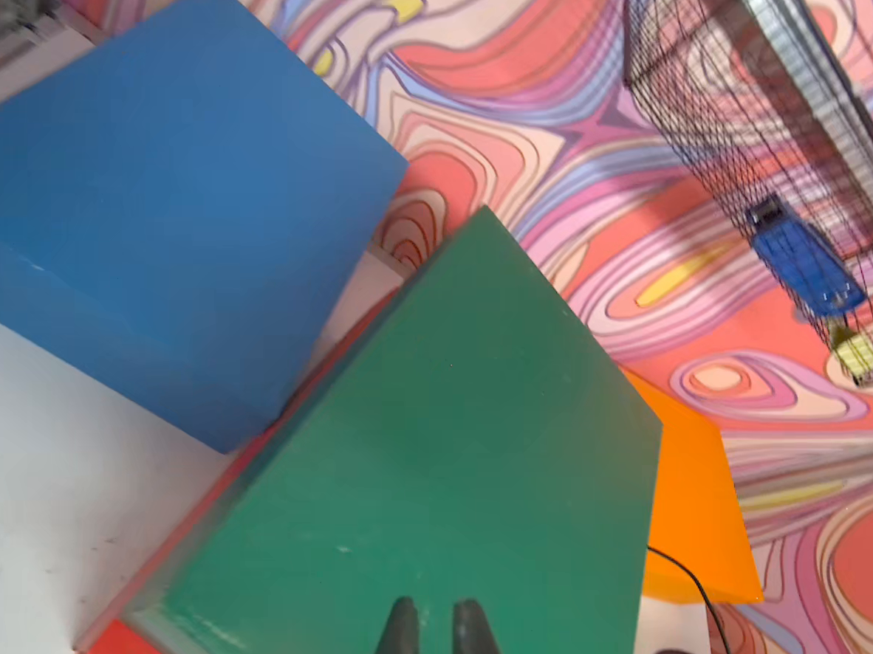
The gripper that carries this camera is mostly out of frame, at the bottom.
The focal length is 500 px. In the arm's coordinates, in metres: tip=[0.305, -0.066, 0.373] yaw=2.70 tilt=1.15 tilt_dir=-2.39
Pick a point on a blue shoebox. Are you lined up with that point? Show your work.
Blue shoebox: at (151, 212)
Going straight down, the gripper lands at: (212, 645)
Error right in the picture ≈ -0.060 m
Error up in the picture ≈ 0.254 m
Picture right, in the arm's axes = (cos(yaw), sin(yaw)) = (cos(2.70), sin(2.70)) = (-0.904, 0.427)
Picture up, in the arm's axes = (-sin(yaw), cos(yaw)) = (-0.427, -0.904)
Move = error right × picture right + error up × picture up = -0.060 × (-0.904, 0.427) + 0.254 × (-0.427, -0.904) = (-0.054, -0.255) m
Goal = tip + move = (0.305, -0.066) + (-0.054, -0.255) = (0.251, -0.321) m
Distance to move = √((-0.054)² + (-0.255)²) = 0.261 m
Lined up (within 0.02 m)? 0.261 ≥ 0.02, so no
